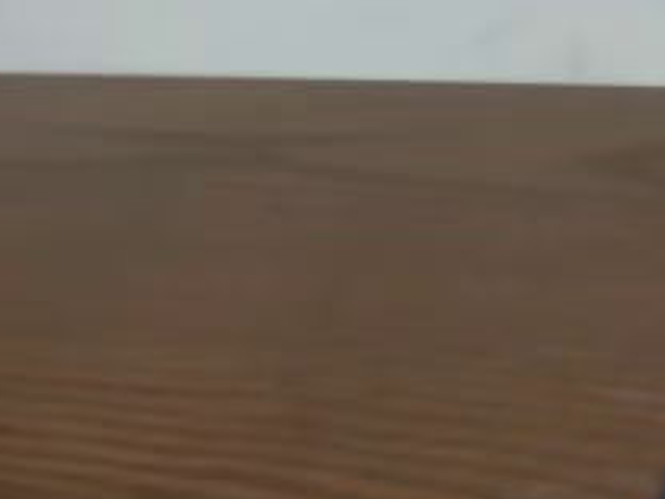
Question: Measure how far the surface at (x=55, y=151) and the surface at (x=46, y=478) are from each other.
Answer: Somewhere around 28.7 cm.

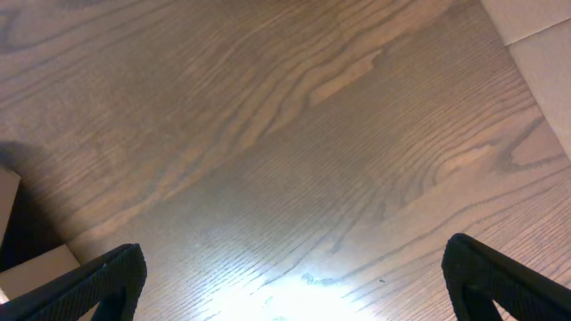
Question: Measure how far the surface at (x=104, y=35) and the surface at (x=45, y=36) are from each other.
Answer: Somewhere around 6.9 cm.

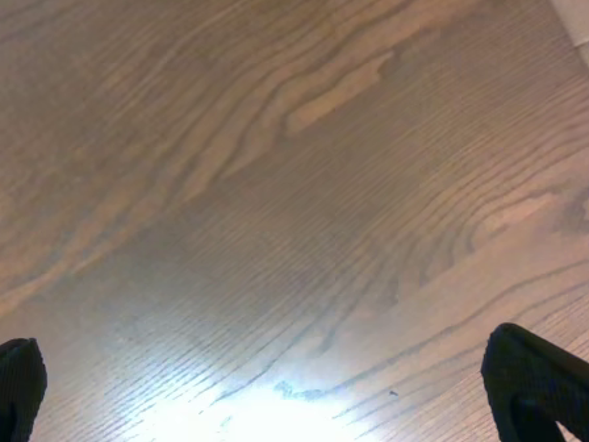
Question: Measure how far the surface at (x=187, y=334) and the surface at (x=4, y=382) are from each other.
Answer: Somewhere around 30.4 cm.

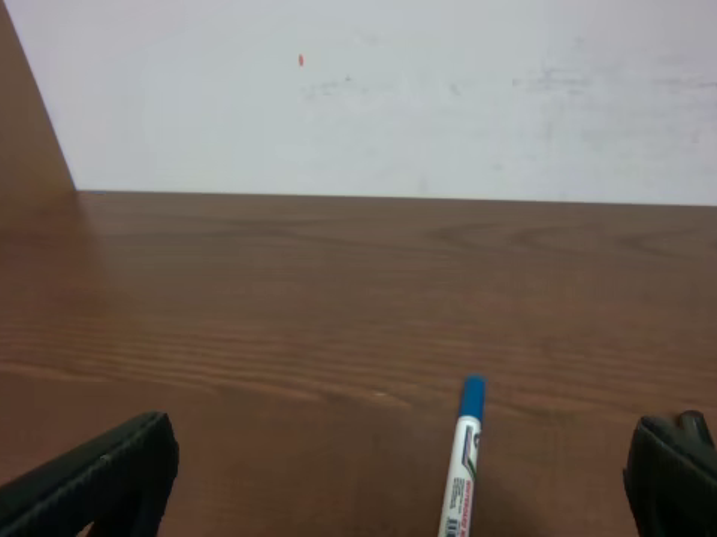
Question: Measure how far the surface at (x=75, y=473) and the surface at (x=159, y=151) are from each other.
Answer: Somewhere around 69.4 cm.

